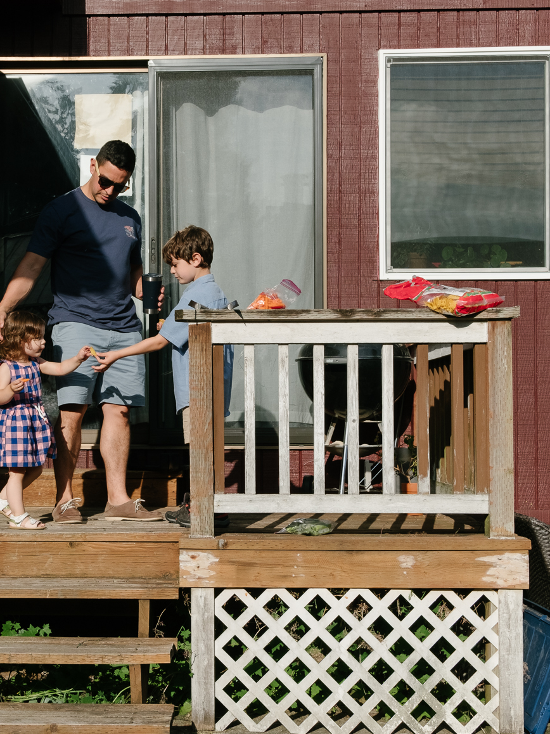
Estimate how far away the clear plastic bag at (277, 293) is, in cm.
421.5
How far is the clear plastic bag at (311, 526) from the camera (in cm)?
379.3
